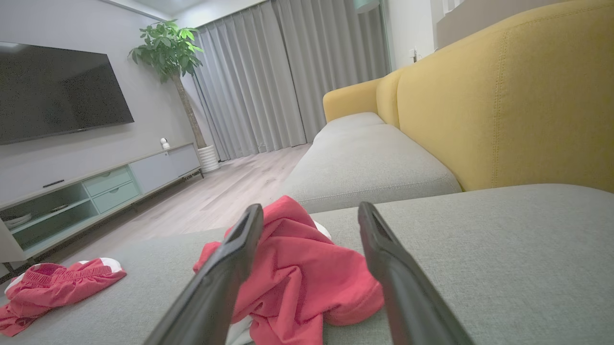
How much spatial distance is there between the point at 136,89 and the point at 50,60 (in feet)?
3.103

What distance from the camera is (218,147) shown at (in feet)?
14.081

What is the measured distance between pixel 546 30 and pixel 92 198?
2646mm

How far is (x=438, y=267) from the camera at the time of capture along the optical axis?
0.271m

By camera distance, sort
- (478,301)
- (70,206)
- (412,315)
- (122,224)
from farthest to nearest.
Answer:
1. (122,224)
2. (70,206)
3. (478,301)
4. (412,315)

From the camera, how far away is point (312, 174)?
0.824 meters

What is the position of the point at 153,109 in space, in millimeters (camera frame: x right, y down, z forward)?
(-2004, -1078, 3040)

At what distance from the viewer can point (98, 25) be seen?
242.2 cm

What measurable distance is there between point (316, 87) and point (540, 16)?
11.486 feet

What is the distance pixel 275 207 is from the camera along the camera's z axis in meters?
0.242

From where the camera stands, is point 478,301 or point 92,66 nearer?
point 478,301

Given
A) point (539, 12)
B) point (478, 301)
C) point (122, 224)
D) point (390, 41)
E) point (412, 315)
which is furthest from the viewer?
point (390, 41)

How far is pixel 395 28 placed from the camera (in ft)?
8.634

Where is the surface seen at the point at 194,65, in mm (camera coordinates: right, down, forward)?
(-1564, -1759, 3250)

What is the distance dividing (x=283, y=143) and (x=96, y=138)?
8.153ft

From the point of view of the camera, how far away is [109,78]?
2.415 metres

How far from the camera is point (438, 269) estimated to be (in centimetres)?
26.8

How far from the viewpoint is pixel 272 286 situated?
8.86 inches

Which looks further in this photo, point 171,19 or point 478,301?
point 171,19

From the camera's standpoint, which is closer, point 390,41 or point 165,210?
point 165,210

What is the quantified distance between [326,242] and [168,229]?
70.40 inches

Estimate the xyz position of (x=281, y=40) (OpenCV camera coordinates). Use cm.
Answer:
(-38.8, -226.4, 349.4)

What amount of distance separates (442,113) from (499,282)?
25.41 inches
